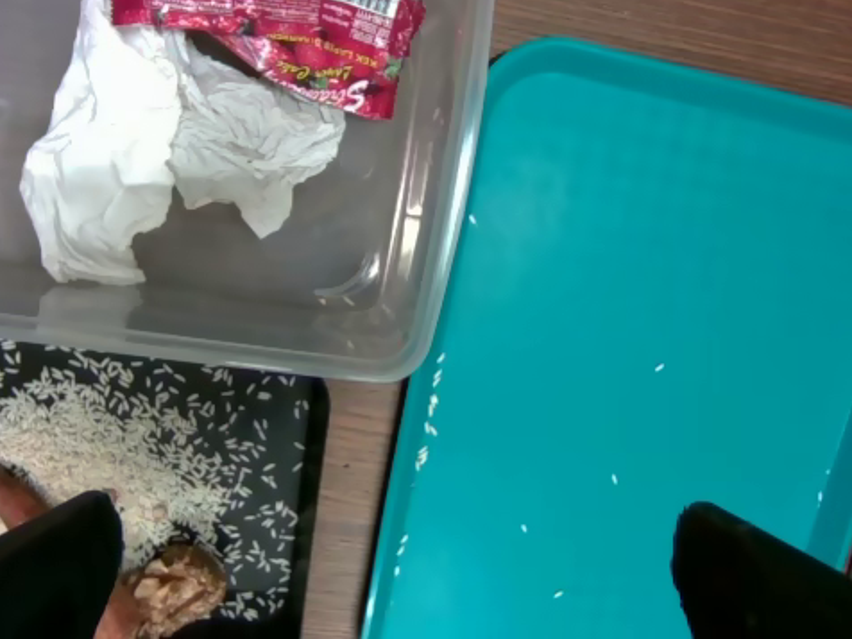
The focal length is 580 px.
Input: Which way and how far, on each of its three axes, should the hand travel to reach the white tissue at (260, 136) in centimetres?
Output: 7 cm left, 3 cm up, 22 cm forward
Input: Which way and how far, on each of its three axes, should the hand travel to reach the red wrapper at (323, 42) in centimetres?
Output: 4 cm left, 7 cm up, 24 cm forward
